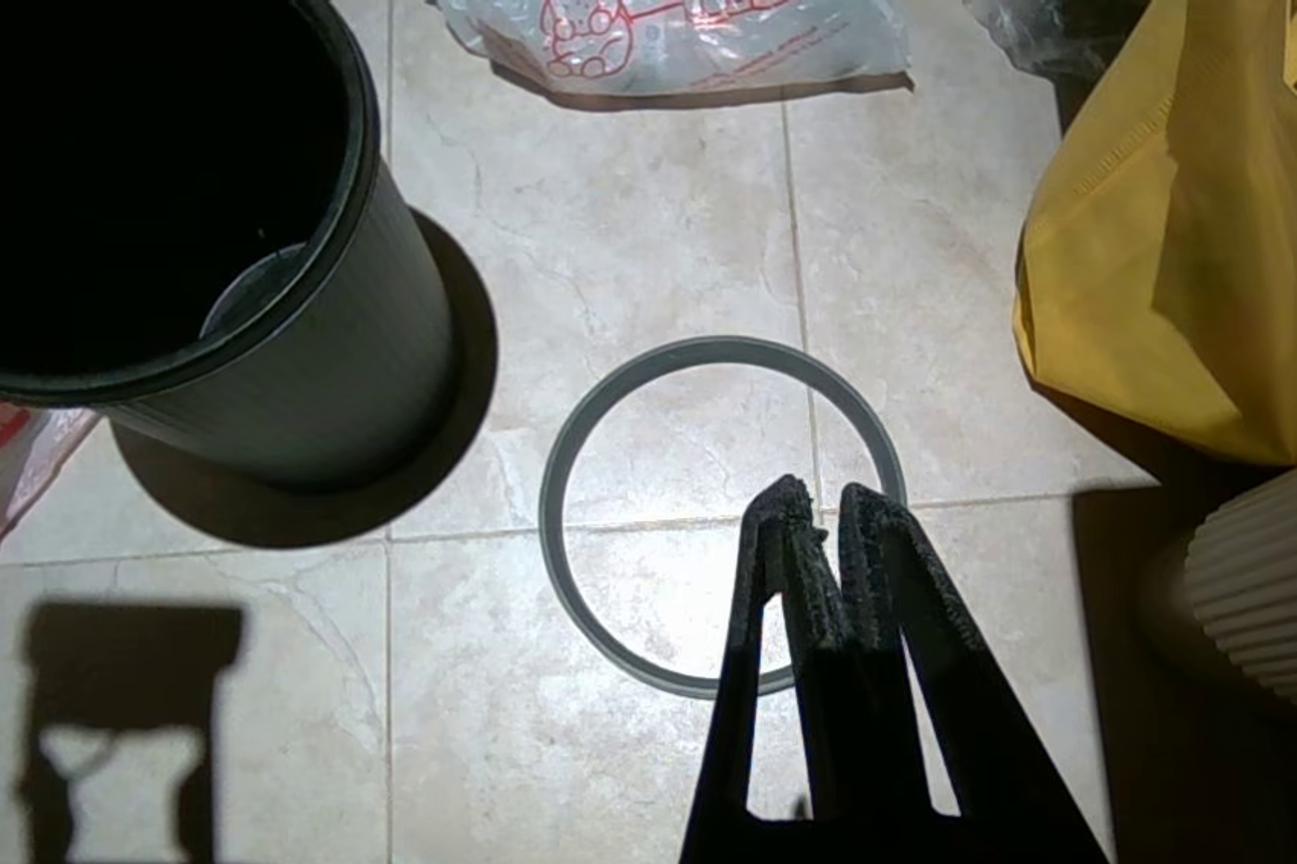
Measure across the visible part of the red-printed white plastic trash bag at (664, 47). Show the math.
Actual size ≈ 33.4 cm
Opposite edges: (465, 47), (906, 47)
Apparent size = 906 - 465 = 441 px
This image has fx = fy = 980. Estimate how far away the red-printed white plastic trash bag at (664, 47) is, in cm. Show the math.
Distance from the camera = focal length * actual size / apparent size = 980 * 33.4 / 441 = 74.2 cm
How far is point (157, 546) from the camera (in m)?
0.682
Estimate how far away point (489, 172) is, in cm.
73.6
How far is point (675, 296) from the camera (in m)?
0.721
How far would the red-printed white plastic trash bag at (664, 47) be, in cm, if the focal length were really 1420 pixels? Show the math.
Distance from the camera = focal length * actual size / apparent size = 1420 * 33.4 / 441 = 107.5 cm
